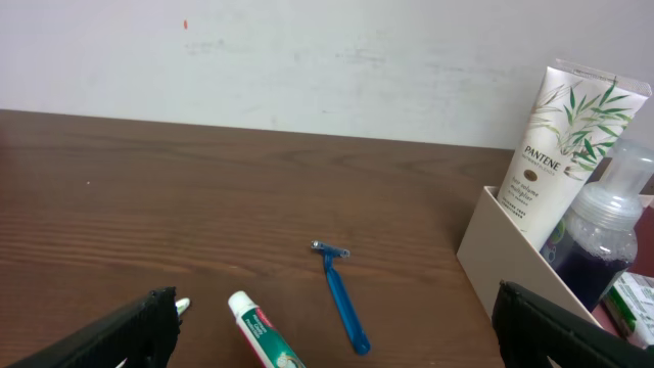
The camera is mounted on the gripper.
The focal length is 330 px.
In which direction, left or right, would the bottle seen at (589, 250) travel across the frame if it were brought toward the middle?
[A] left
[B] right
A
Using pixel coordinates with the origin at the top-left corner, does the bottle seen at (589, 250) have a smaller x value than the blue razor seen at (330, 251)?
[A] no
[B] yes
A
To push the tube seen at (589, 100) off the nearer of the photo's left and right edges, which side of it do I poke, right or left?
[A] left
[B] right
A
If the image were flipped horizontally, which would be further left, the tube seen at (589, 100) or the blue razor seen at (330, 251)?
[A] the blue razor
[B] the tube
B
With scissors working down from the picture's top, which of the blue razor seen at (330, 251) or the tube seen at (589, 100) do they reach first?
[A] the blue razor
[B] the tube
B
